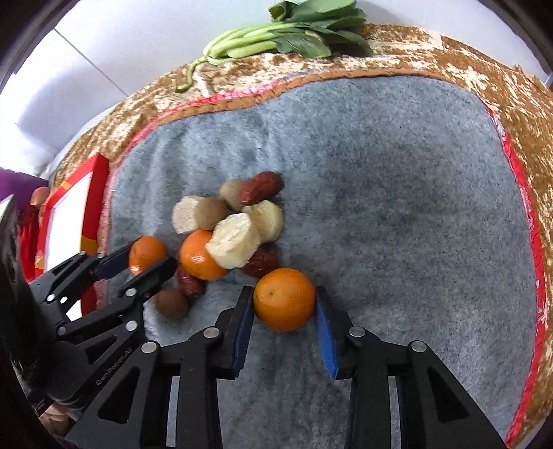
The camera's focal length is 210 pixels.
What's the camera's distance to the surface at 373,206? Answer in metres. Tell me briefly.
The depth of the surface at 373,206 is 0.12 metres.

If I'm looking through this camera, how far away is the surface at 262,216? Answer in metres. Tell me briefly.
Along the camera's viewing axis, the surface at 262,216 is 0.13 metres out.

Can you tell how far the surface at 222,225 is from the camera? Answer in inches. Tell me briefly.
The distance between the lens and the surface at 222,225 is 5 inches.

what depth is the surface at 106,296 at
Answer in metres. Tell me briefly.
Seen from the camera, the surface at 106,296 lies at a depth of 0.16 metres.

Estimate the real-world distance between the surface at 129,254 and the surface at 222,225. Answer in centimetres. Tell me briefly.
Measured point to point, the surface at 129,254 and the surface at 222,225 are 10 centimetres apart.

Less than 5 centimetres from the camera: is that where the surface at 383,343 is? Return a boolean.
false

